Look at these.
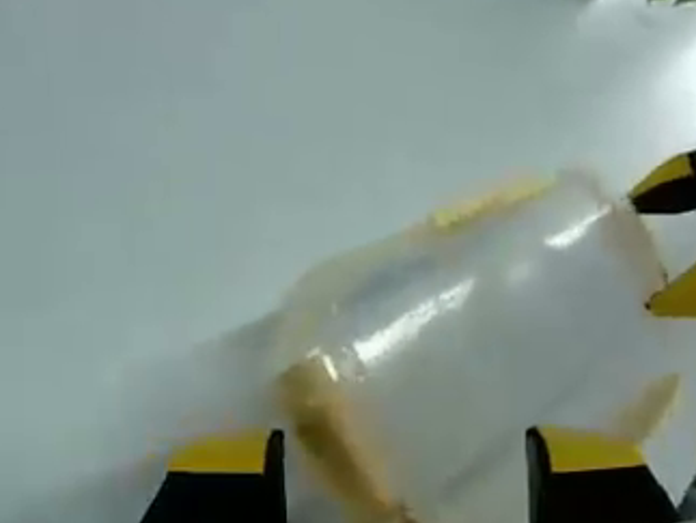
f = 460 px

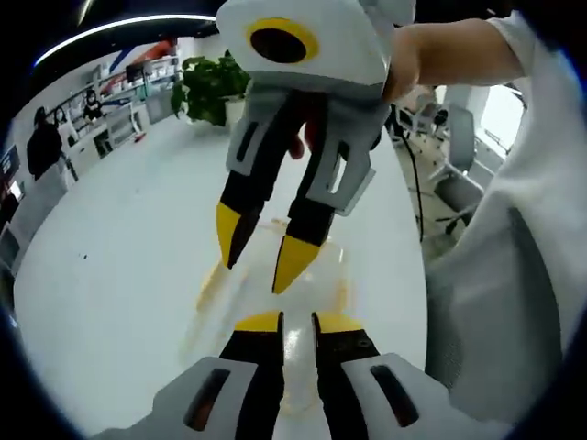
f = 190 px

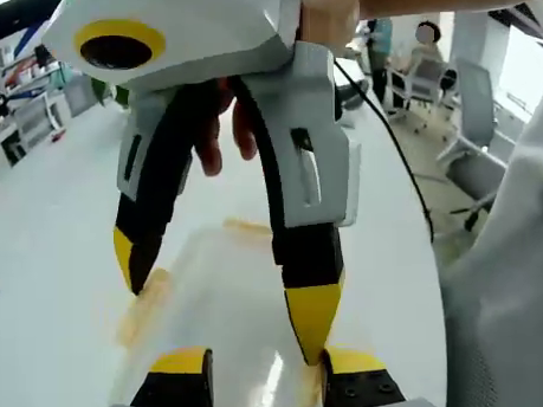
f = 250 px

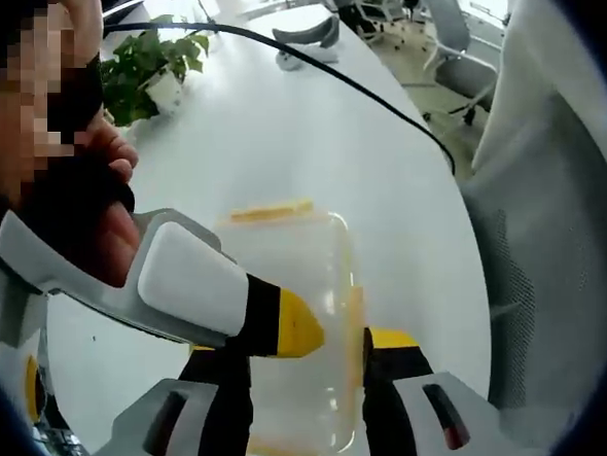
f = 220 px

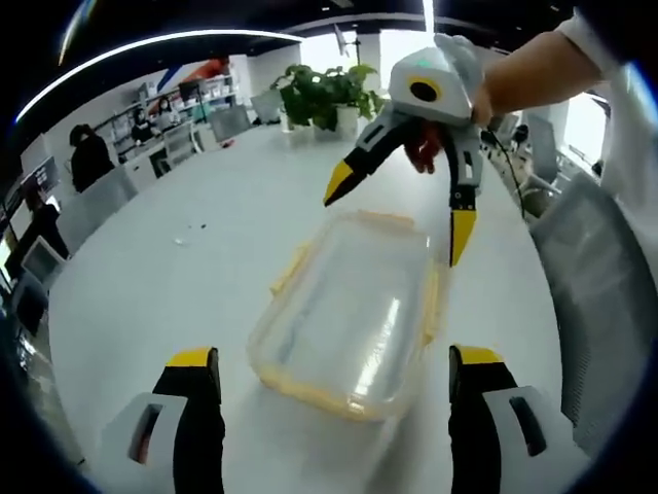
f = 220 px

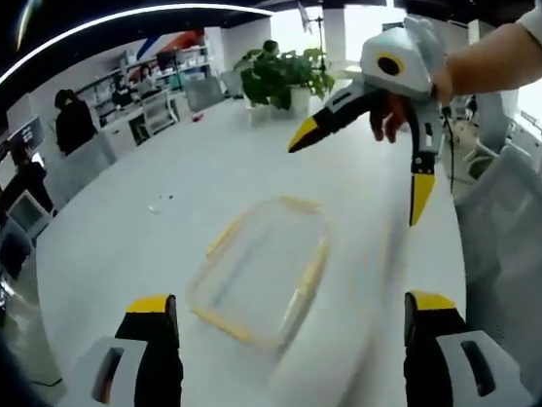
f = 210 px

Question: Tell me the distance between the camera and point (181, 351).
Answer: 19.0 cm.

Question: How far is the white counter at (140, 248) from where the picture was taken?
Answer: 32.9 cm.

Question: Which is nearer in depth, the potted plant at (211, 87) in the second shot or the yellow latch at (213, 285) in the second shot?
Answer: The yellow latch.

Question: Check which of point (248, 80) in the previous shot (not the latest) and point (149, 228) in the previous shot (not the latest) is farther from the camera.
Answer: Point (248, 80) in the previous shot (not the latest).

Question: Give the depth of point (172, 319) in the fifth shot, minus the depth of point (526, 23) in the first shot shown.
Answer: -16.6 cm.

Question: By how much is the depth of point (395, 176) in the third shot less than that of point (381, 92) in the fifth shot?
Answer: 382.1 cm.

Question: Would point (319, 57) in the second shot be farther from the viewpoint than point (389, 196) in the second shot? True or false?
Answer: False.

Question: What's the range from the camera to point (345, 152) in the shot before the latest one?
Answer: 56.8 cm.

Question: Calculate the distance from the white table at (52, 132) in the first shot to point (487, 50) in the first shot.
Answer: 31.2 cm.

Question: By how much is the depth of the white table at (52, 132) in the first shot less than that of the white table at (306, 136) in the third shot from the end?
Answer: 9.8 cm.

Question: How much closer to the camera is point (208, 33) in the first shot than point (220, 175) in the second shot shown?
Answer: 15.2 cm.

